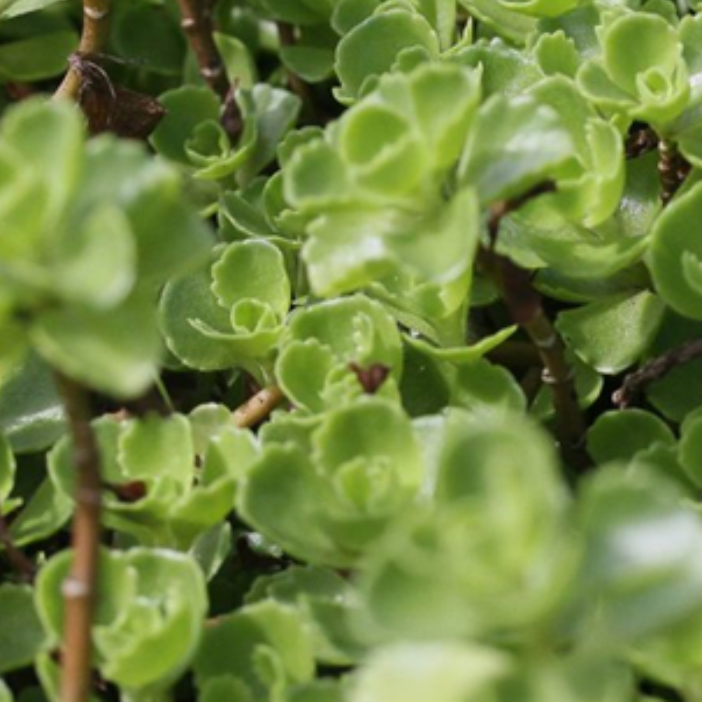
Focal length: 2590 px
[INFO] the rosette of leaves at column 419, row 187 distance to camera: 248 mm.
